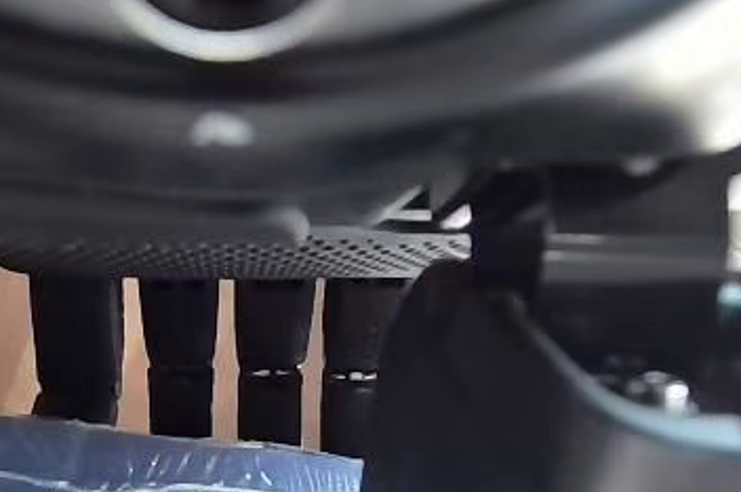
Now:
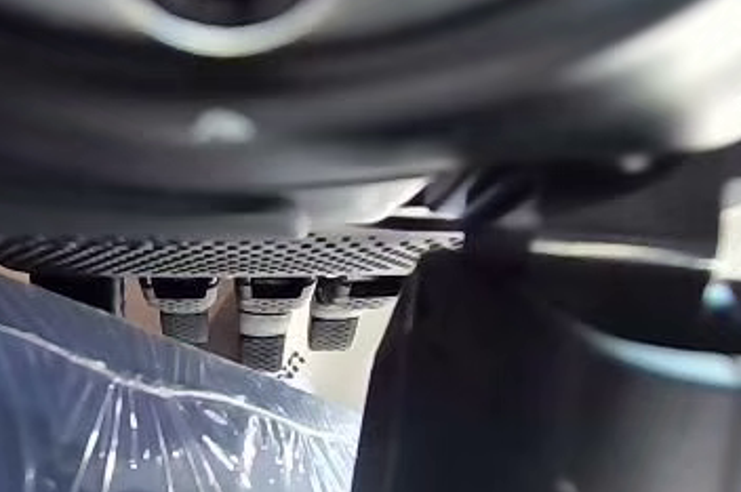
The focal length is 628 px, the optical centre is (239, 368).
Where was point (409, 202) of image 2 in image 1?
on the gripper
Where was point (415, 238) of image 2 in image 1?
on the gripper
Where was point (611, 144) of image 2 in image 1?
on the gripper
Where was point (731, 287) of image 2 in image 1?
on the gripper
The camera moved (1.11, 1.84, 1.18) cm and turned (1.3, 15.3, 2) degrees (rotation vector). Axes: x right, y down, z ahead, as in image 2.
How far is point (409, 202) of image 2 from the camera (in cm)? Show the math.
Same point in image 1: it moves with the camera, so can't triangulate
Estimated depth: about 6.2 cm
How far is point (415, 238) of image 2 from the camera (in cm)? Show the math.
Same point in image 1: it moves with the camera, so can't triangulate
Estimated depth: about 8.3 cm
